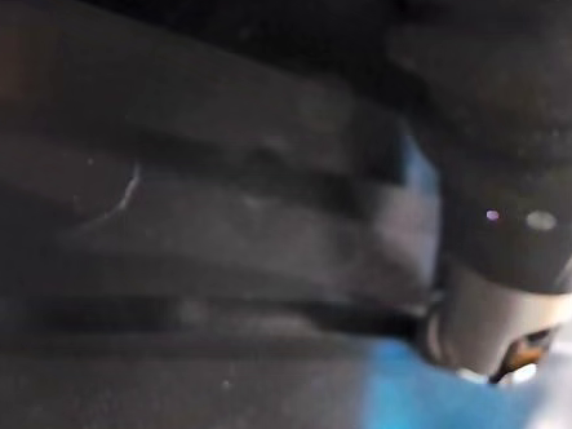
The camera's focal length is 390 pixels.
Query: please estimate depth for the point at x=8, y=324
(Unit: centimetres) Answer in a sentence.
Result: Relative to the camera, the point at x=8, y=324 sits at a depth of 9.1 cm.
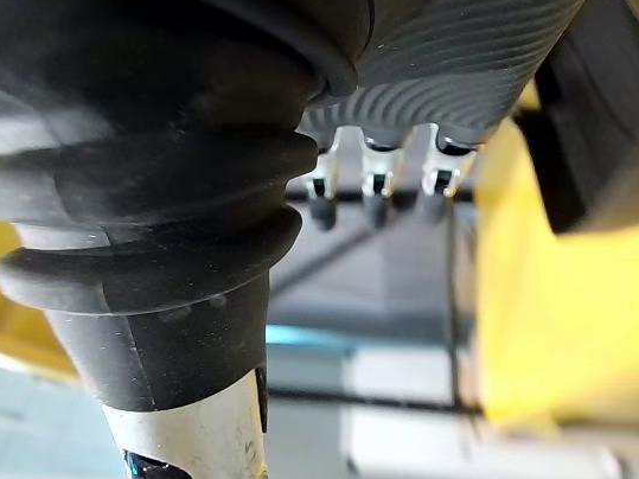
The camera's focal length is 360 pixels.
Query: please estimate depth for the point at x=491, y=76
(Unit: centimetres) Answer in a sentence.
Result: Relative to the camera, the point at x=491, y=76 sits at a depth of 8.7 cm.
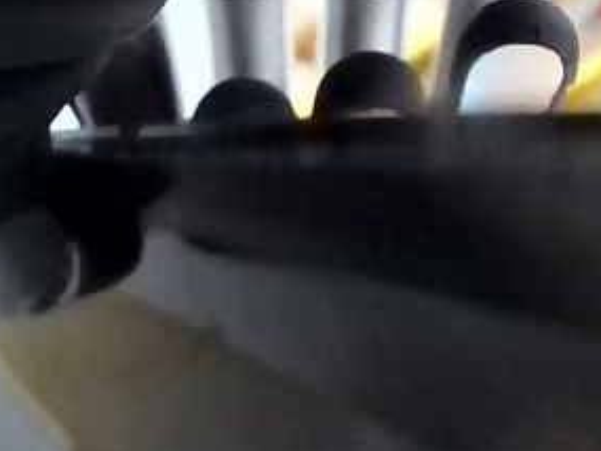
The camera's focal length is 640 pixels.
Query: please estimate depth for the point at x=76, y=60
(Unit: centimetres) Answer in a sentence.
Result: Relative to the camera, the point at x=76, y=60 sits at a depth of 6.2 cm.
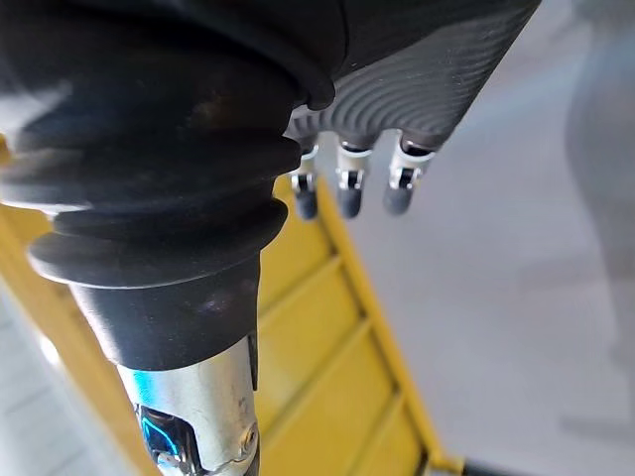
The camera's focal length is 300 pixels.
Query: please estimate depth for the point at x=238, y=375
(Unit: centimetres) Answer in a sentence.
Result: Relative to the camera, the point at x=238, y=375 sits at a depth of 8.5 cm.
